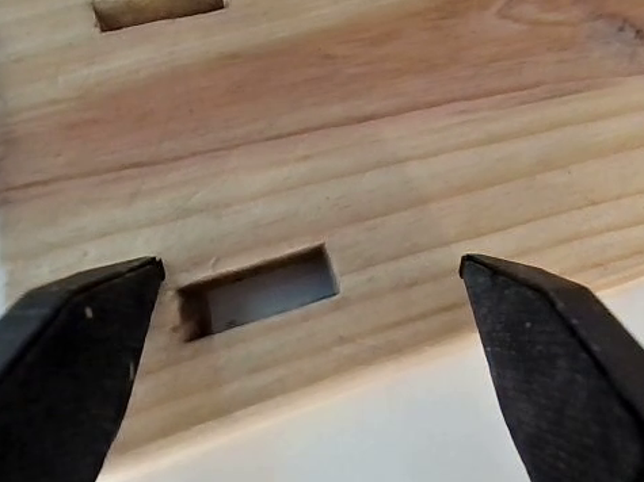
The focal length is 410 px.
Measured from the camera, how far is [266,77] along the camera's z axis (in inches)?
4.72

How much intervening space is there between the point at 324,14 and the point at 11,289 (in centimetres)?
11.8

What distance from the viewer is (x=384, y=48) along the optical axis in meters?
0.13

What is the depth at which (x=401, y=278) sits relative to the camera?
0.10 metres

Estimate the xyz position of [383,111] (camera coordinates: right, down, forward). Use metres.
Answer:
(0.017, -0.037, 0.120)

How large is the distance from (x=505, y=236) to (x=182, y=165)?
0.09 meters

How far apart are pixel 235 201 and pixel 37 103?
0.210 feet

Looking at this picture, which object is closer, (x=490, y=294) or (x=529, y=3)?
(x=490, y=294)

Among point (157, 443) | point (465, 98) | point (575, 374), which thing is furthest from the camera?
point (465, 98)

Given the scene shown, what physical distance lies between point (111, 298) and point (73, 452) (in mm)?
26

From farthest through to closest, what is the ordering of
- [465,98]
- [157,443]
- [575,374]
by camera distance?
[465,98] → [157,443] → [575,374]

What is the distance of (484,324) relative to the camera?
0.10 meters

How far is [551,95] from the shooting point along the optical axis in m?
0.13

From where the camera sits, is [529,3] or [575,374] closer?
[575,374]

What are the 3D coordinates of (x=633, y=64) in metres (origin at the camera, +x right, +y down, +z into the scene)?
(0.096, -0.055, 0.133)

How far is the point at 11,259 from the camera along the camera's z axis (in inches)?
3.86

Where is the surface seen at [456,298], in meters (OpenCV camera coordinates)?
(0.034, 0.015, 0.106)

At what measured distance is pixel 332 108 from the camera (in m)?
0.12

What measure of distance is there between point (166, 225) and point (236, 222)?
0.02m

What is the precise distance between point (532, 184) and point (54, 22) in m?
0.15

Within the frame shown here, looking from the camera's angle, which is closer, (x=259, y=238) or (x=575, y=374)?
(x=575, y=374)

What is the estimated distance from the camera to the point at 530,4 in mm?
139

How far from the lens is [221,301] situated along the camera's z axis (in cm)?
10.0
